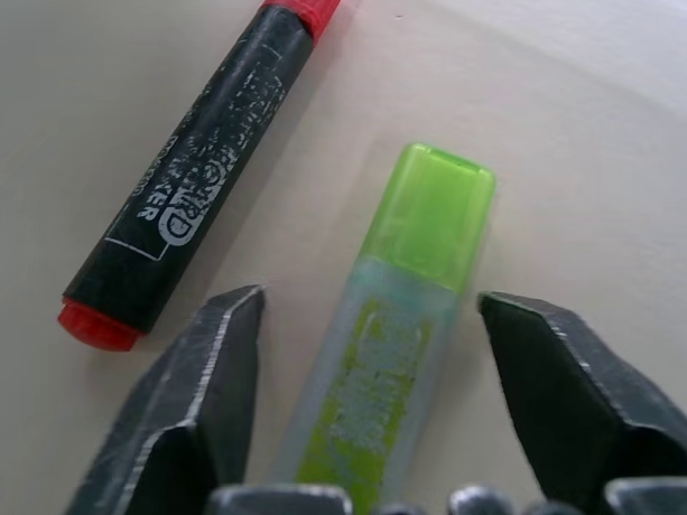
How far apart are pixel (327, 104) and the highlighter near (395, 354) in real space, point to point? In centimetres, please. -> 7.0
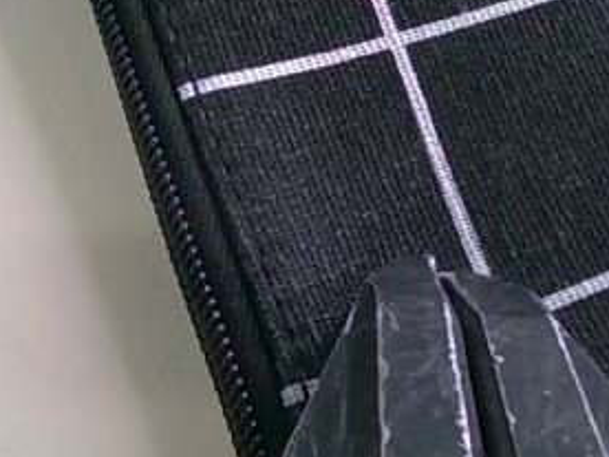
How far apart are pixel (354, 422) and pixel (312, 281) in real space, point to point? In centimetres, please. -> 3.5
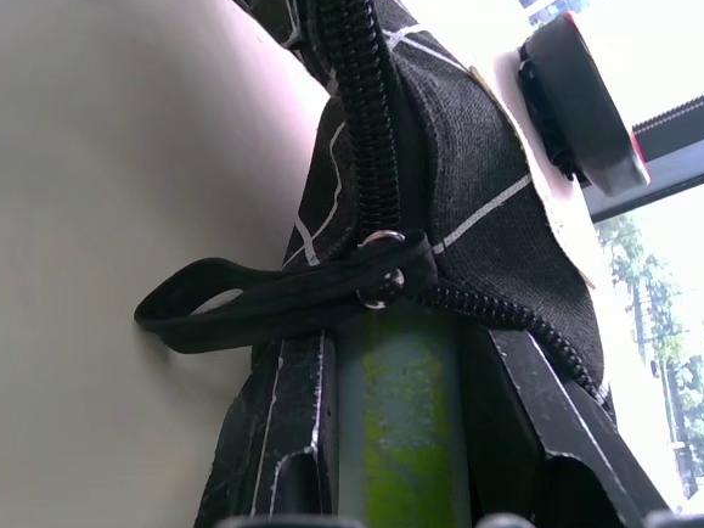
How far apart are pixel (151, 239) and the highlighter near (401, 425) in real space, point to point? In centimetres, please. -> 6.8
